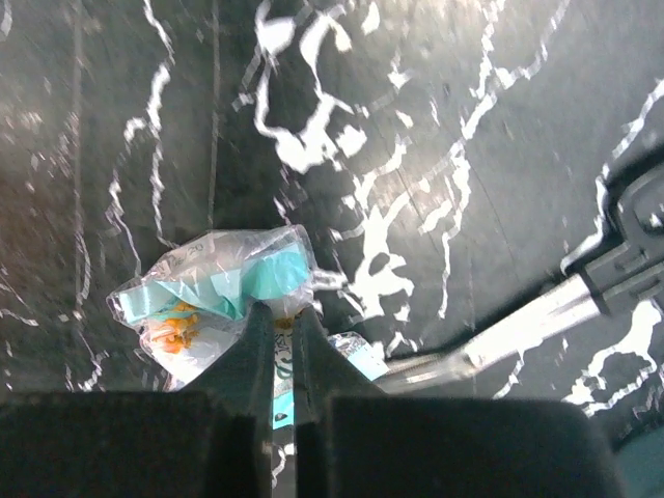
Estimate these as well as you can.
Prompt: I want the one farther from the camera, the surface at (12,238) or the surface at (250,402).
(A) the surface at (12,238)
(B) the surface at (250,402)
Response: (A) the surface at (12,238)

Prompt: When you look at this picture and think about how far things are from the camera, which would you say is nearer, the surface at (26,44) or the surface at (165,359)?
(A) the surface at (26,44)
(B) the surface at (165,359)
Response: (A) the surface at (26,44)

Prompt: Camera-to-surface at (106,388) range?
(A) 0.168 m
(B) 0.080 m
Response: (A) 0.168 m

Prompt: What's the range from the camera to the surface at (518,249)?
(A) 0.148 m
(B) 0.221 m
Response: (A) 0.148 m

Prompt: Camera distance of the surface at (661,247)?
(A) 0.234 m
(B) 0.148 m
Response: (B) 0.148 m

